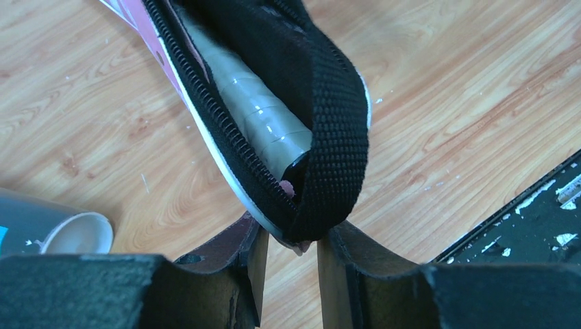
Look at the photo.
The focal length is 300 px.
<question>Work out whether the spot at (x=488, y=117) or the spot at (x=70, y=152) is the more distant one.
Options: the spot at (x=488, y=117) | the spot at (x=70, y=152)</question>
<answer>the spot at (x=70, y=152)</answer>
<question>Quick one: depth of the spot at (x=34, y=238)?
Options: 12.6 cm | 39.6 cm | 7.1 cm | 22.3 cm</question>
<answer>22.3 cm</answer>
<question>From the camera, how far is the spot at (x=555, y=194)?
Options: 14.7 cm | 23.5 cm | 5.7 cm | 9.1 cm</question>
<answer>23.5 cm</answer>
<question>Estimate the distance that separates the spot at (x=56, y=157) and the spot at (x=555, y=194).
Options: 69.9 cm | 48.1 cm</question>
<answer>48.1 cm</answer>
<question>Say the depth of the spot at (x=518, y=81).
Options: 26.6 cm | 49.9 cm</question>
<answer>26.6 cm</answer>
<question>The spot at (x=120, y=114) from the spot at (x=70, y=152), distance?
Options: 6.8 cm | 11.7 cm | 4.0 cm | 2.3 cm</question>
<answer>6.8 cm</answer>
